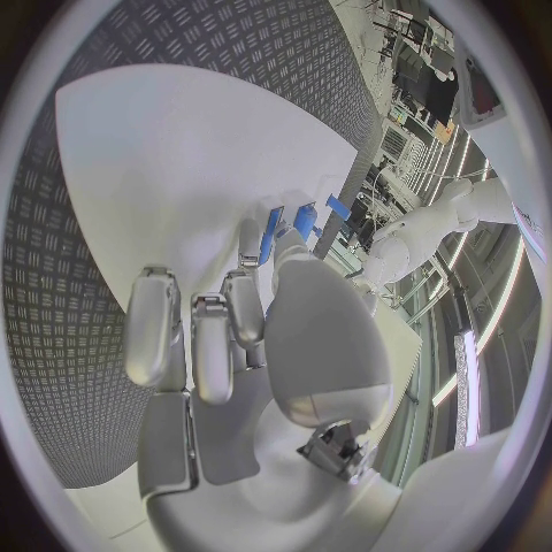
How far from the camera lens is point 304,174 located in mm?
150

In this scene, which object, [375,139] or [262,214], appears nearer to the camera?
[262,214]

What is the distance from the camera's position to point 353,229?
1649 mm

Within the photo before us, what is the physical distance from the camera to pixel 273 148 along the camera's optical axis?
9.9 cm

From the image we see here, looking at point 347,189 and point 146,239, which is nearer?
point 146,239

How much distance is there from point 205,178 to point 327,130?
0.146 metres

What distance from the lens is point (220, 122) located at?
62mm

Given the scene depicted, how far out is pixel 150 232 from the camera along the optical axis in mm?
64

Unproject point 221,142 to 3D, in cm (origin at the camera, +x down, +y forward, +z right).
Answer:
(-5.7, 6.9, -2.6)

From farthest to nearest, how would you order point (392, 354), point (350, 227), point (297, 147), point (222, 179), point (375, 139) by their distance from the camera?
point (350, 227) > point (392, 354) > point (375, 139) > point (297, 147) > point (222, 179)

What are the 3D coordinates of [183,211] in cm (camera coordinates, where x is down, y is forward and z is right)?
(-2.8, 7.4, -4.8)

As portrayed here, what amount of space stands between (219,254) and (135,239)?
6.5 cm

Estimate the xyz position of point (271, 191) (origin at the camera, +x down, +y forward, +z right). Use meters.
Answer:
(-0.057, 0.126, 0.001)

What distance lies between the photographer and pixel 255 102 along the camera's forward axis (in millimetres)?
68

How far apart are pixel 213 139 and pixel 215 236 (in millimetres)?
53

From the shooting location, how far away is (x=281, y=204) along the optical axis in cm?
13.1

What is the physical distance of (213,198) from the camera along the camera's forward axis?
8.6cm

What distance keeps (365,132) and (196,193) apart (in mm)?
368

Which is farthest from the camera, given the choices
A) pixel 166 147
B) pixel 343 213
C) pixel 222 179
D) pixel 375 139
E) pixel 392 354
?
pixel 392 354

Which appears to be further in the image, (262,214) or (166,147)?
(262,214)

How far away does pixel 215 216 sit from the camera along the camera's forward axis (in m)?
0.095

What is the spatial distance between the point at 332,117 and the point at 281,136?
95mm

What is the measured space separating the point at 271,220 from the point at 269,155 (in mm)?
41
